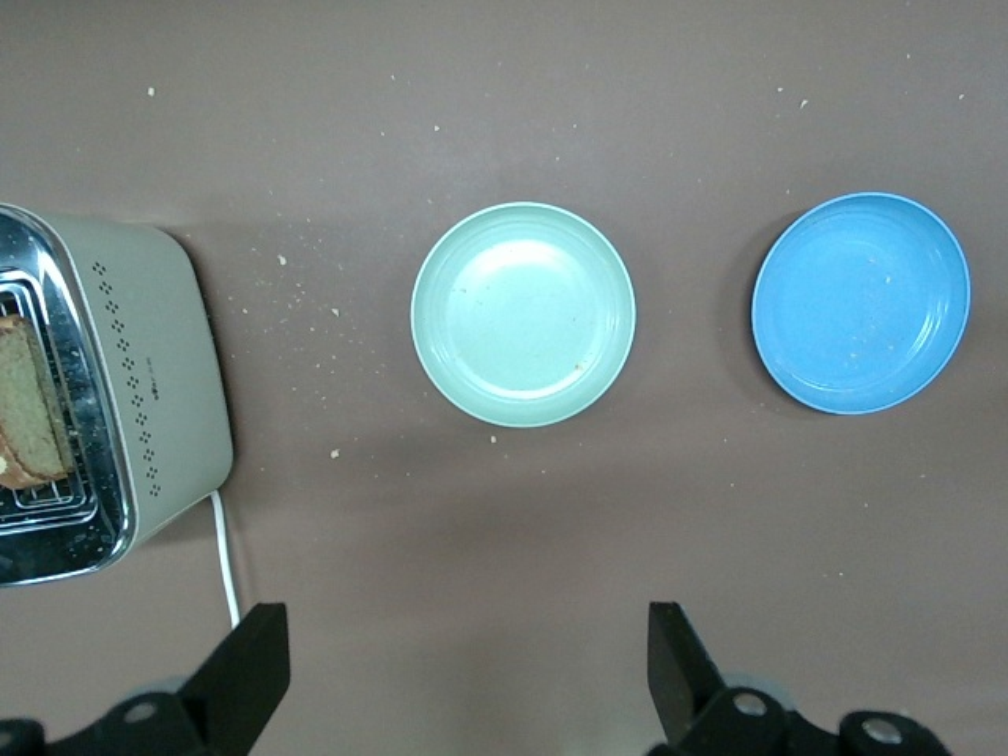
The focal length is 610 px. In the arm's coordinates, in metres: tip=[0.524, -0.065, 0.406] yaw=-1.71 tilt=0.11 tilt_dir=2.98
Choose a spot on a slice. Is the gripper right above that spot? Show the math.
Slice: at (33, 437)
Spot straight below the gripper: (498, 365)
Offset right in the picture ≈ -0.280 m
Offset up in the picture ≈ -0.004 m
Picture right, in the arm's axes = (cos(yaw), sin(yaw)) = (cos(-1.71), sin(-1.71)) = (-0.139, -0.990)
Picture up, in the arm's axes = (-sin(yaw), cos(yaw)) = (0.990, -0.139)
Move = offset right · picture right + offset up · picture up = -0.280 · (-0.139, -0.990) + (-0.004) · (0.990, -0.139) = (0.035, 0.278) m
New position = tip + move = (0.524, -0.065) + (0.035, 0.278) = (0.559, 0.213) m
Distance to move = √(0.035² + 0.278²) = 0.280 m
Lined up (within 0.02 m)? 0.280 ≥ 0.02, so no
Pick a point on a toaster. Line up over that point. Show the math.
Toaster: at (106, 292)
Spot straight below the gripper: (498, 365)
Offset right in the picture ≈ -0.259 m
Offset up in the picture ≈ 0.081 m
Picture right, in the arm's axes = (cos(yaw), sin(yaw)) = (cos(-1.71), sin(-1.71)) = (-0.139, -0.990)
Picture up, in the arm's axes = (-sin(yaw), cos(yaw)) = (0.990, -0.139)
Move = offset right · picture right + offset up · picture up = -0.259 · (-0.139, -0.990) + 0.081 · (0.990, -0.139) = (0.116, 0.245) m
New position = tip + move = (0.524, -0.065) + (0.116, 0.245) = (0.640, 0.180) m
Distance to move = √(0.116² + 0.245²) = 0.271 m
Lined up before the move (within 0.02 m)? 0.271 ≥ 0.02, so no
